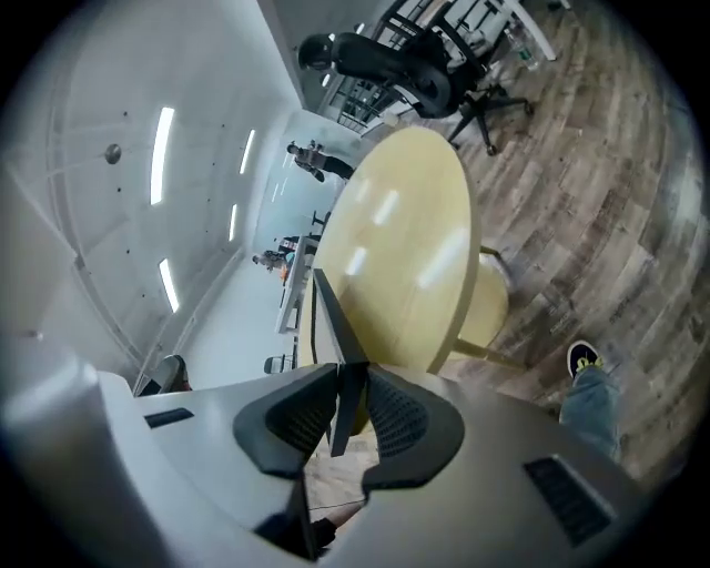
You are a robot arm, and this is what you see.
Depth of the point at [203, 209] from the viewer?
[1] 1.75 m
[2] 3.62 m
2

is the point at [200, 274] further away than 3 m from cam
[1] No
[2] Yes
2

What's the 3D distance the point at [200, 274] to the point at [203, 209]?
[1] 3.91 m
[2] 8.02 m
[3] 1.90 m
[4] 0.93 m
3

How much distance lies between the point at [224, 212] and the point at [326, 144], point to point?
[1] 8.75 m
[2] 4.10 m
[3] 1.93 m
2

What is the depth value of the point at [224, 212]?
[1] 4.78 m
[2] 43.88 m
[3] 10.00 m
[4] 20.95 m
1

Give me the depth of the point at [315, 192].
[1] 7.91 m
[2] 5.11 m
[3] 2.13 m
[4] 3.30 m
2

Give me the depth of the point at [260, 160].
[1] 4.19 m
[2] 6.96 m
1

